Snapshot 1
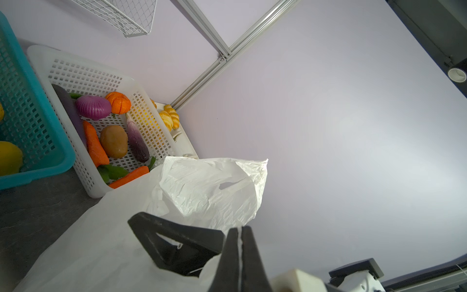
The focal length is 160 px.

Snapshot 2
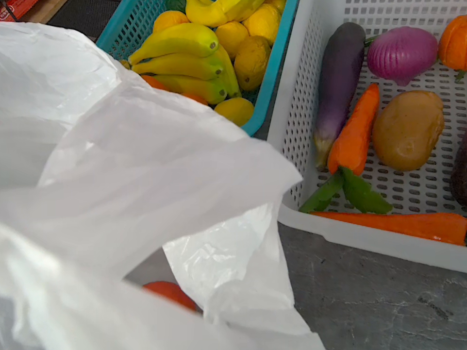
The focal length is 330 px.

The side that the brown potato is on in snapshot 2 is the right.
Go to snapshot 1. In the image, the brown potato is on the left.
